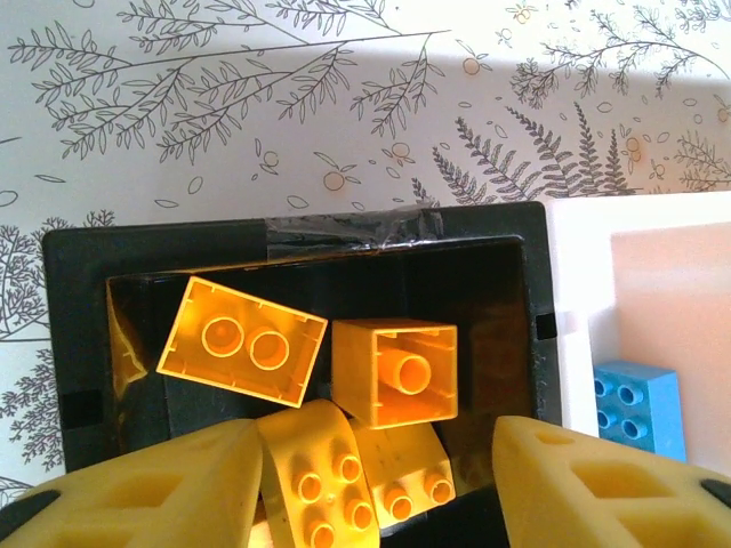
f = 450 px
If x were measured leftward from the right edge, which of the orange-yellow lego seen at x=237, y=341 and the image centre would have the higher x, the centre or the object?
the object
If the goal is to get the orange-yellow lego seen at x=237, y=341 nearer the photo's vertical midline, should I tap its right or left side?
left
